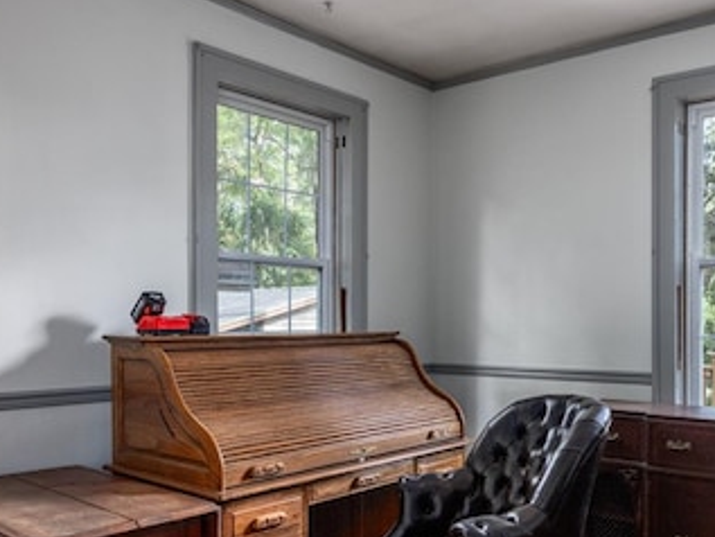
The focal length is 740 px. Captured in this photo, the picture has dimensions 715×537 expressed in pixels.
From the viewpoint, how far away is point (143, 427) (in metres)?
2.85

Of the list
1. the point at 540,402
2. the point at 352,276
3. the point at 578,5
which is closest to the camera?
the point at 540,402

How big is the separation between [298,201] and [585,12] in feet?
5.66

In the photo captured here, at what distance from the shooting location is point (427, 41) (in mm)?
4063

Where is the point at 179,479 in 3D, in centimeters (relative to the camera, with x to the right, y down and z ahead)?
(-61, 74, 264)

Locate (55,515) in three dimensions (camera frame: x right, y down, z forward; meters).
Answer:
(-0.89, 0.75, 2.30)

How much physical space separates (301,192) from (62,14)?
136 cm

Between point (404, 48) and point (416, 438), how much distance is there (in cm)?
217

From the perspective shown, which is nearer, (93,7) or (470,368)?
(93,7)

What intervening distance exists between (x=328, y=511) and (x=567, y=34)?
271 cm

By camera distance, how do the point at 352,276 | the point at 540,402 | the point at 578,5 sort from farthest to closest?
the point at 352,276
the point at 578,5
the point at 540,402

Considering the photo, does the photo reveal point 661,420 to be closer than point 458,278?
Yes

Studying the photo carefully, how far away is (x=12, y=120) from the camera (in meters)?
2.98

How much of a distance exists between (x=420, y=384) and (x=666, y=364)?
1242mm

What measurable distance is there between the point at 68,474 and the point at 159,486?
1.28 feet

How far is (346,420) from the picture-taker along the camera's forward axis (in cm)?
302

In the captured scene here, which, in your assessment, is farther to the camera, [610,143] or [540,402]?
[610,143]

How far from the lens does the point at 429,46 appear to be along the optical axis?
13.5 feet

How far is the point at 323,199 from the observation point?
13.7 feet

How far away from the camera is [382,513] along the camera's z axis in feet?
10.8

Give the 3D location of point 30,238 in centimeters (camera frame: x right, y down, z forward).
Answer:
(-119, -10, 299)

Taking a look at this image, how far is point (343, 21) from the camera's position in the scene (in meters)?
3.85

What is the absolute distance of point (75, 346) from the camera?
3081 millimetres
